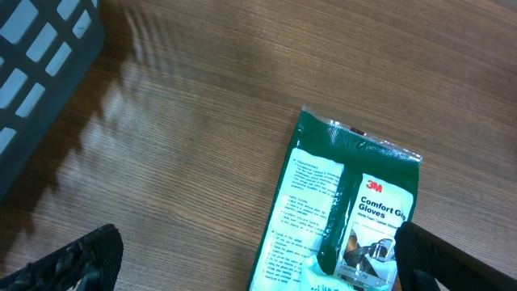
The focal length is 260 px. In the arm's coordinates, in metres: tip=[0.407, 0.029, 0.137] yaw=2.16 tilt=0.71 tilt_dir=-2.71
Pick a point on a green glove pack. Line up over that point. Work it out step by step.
Green glove pack: pixel (345, 199)
Where the gripper would land: (236, 221)
Error right in the picture ~ 0.098 m
Error up in the picture ~ 0.020 m
Picture right, in the arm's axes = (cos(yaw), sin(yaw)) = (cos(2.16), sin(2.16)) = (-0.556, 0.831)
Picture up, in the arm's axes = (-sin(yaw), cos(yaw)) = (-0.831, -0.556)
Move = error right * picture right + error up * picture up = 0.098 * (-0.556, 0.831) + 0.020 * (-0.831, -0.556) = (-0.071, 0.070) m
Goal = tip + move = (0.407, 0.029) + (-0.071, 0.070) = (0.336, 0.099) m
Distance to move = sqrt((-0.071)**2 + 0.070**2) = 0.100 m
Lined up before the move (within 0.02 m)? 0.100 >= 0.02, so no
